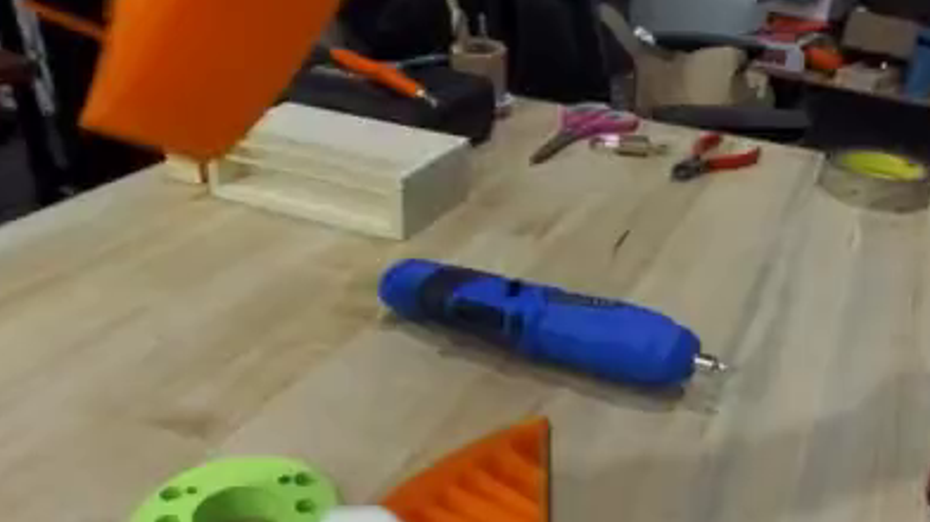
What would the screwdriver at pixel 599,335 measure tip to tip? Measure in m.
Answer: 0.226 m, roughly.
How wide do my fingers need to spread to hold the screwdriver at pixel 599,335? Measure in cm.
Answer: That'd be about 4.4 cm.
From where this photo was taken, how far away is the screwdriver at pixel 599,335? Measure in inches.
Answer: I'd estimate 19.6 in.
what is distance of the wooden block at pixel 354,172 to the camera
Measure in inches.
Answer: The wooden block at pixel 354,172 sits about 26.4 in away.
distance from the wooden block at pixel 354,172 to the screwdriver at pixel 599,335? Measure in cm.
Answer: Estimated: 28.5 cm.
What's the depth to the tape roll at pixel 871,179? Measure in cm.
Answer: Somewhere near 78.4 cm.
